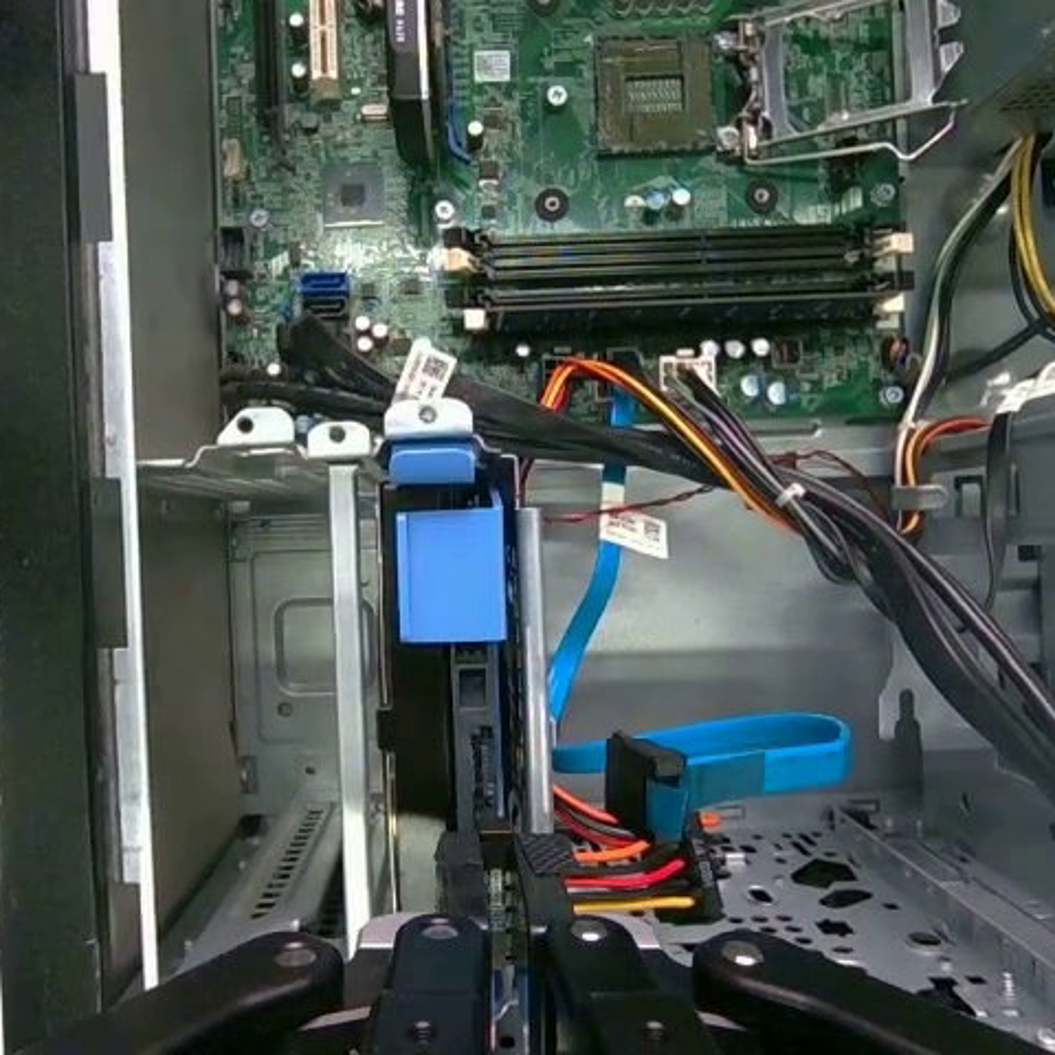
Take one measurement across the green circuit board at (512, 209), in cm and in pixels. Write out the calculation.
Physical span ≈ 24.5 cm
Edge pixels: (220, 209), (900, 209)
Span in pixels = 900 − 220 = 680 px
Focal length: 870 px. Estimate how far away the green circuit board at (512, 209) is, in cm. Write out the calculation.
Depth = focal length × physical span / span in pixels = 870 × 24.5 / 680 = 31.3 cm
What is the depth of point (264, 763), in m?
0.326
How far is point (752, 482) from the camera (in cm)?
25.8
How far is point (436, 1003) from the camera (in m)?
0.091
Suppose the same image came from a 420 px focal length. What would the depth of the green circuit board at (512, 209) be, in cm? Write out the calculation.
Depth = focal length × physical span / span in pixels = 420 × 24.5 / 680 = 15.1 cm
